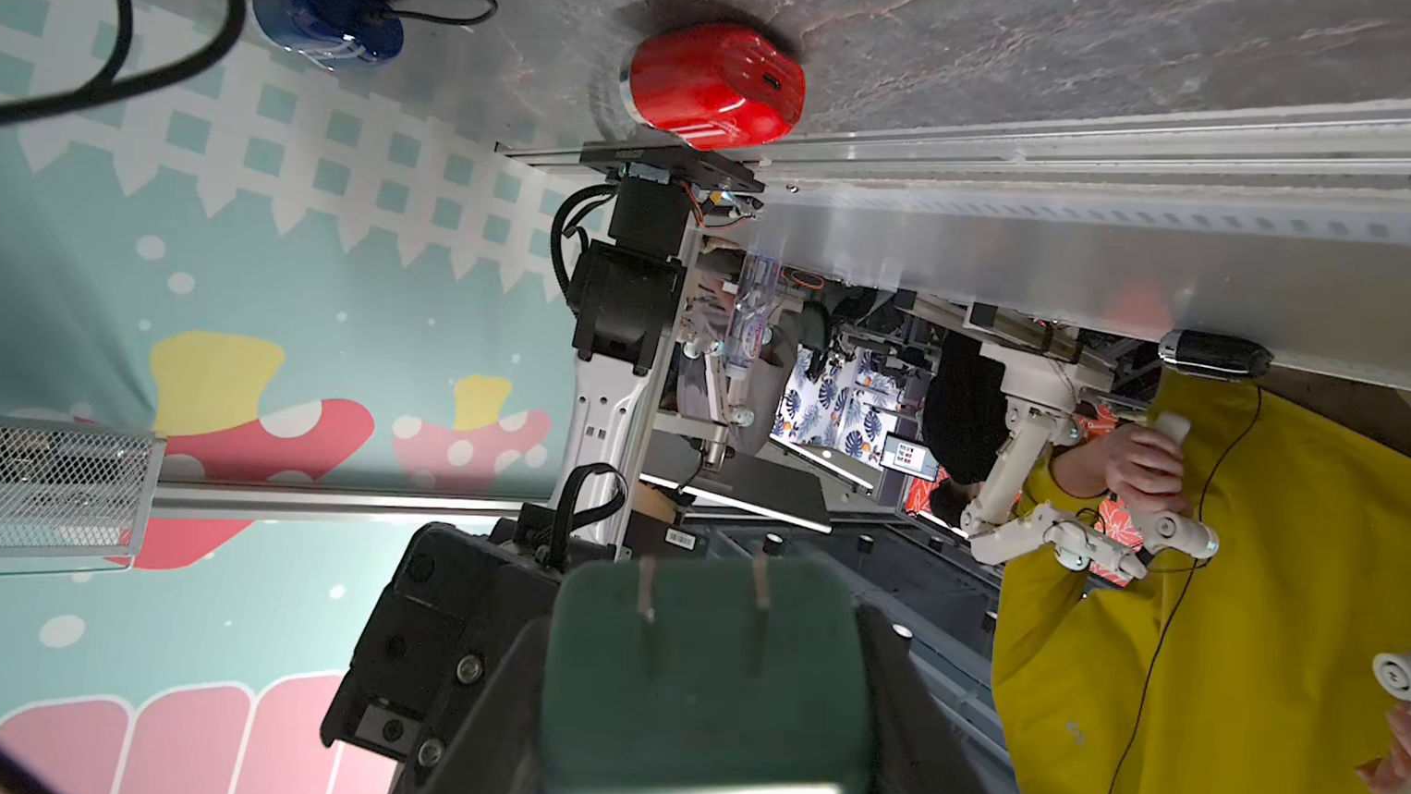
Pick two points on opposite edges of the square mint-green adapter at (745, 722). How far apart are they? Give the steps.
True span ≈ 4.0 cm
Edge pixels: (539, 724), (869, 721)
Apparent span = sqrt((869 - 539)^2 + (724 - 721)^2) = 330 px
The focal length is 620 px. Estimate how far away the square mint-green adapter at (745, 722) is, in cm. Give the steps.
Depth = focal length * true span / apparent span = 620 * 4.0 / 330 = 7.5 cm
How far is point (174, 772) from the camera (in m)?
0.680
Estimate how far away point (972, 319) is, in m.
0.795
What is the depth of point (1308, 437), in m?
0.740
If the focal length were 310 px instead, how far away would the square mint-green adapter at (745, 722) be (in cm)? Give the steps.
Depth = focal length * true span / apparent span = 310 * 4.0 / 330 = 3.8 cm
